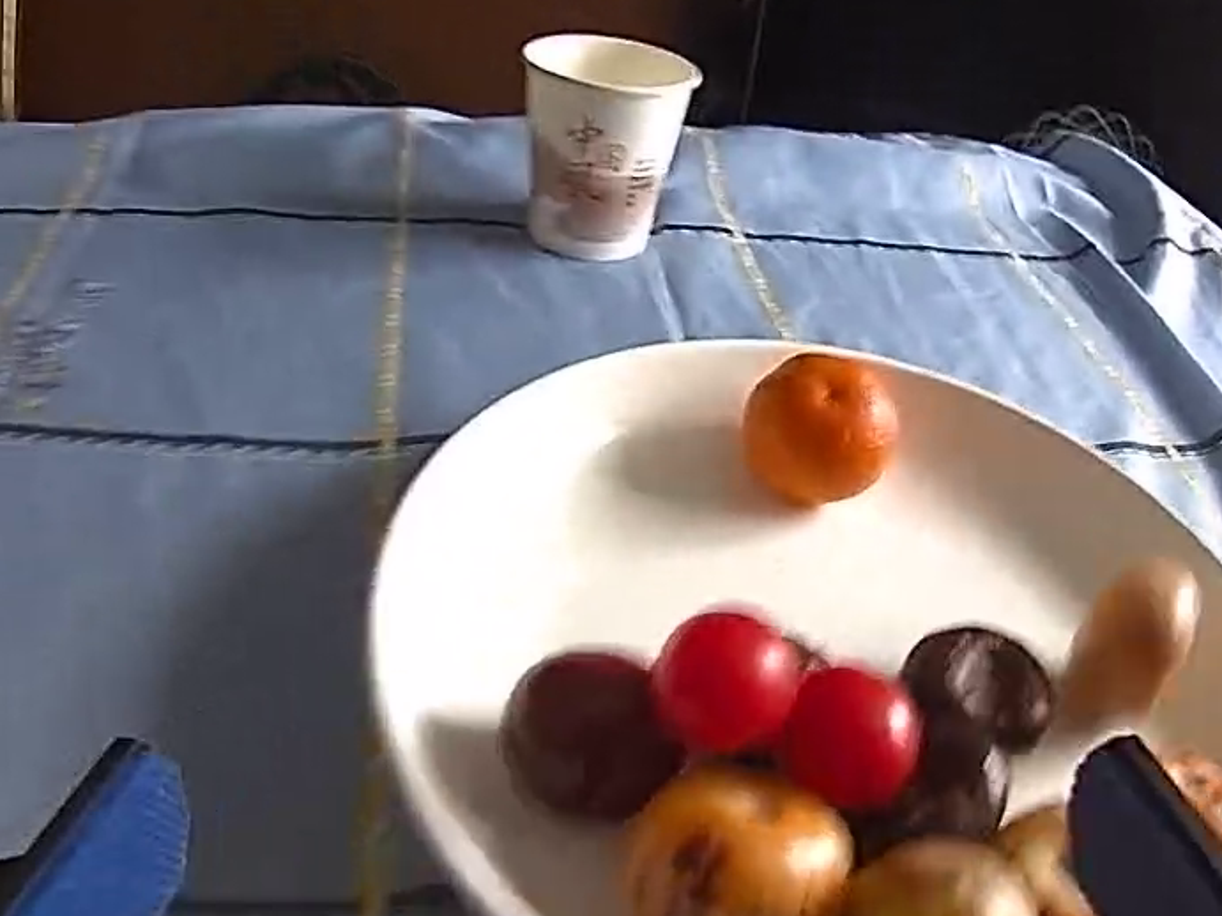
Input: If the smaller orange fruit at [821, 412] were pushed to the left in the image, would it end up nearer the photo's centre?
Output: Yes.
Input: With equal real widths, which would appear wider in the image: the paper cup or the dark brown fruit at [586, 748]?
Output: The dark brown fruit.
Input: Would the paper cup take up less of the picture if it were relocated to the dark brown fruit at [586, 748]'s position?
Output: No.
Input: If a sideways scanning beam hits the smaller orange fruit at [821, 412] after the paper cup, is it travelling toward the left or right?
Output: Right.
